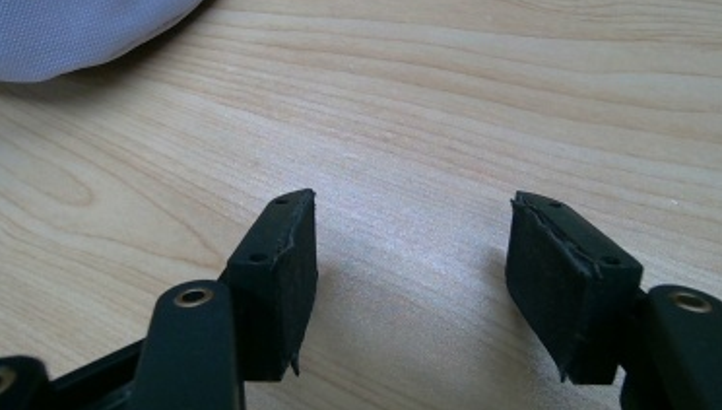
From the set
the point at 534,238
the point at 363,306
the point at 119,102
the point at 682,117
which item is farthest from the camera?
the point at 119,102

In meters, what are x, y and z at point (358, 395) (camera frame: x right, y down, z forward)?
(-0.001, 0.043, 0.095)

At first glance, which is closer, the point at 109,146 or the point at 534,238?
the point at 534,238

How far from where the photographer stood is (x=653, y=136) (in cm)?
12.4

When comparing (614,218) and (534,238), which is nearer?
(534,238)

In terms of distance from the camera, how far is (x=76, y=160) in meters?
0.137

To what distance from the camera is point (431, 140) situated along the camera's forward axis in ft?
0.426

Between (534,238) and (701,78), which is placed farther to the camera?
(701,78)

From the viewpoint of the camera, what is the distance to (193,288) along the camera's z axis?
6.6 cm

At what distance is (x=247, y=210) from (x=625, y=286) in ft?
0.311

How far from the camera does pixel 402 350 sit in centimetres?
9.9

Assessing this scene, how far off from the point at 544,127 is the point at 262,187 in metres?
0.088

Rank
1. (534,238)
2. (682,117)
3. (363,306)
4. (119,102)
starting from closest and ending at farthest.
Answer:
(534,238) < (363,306) < (682,117) < (119,102)

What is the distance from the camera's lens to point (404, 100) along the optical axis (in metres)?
0.139

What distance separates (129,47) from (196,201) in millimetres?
63

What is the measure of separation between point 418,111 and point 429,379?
8.1 centimetres

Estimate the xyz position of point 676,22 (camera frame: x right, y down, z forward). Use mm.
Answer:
(115, -67, 149)

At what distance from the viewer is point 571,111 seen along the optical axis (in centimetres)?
13.2

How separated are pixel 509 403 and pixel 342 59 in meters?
0.119

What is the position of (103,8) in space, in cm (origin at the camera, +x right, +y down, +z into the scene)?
(-7.9, -6.0, 13.3)

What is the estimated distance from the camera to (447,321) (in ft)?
0.334

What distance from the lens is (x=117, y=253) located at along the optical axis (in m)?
0.118

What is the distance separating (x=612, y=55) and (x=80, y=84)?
0.188 meters
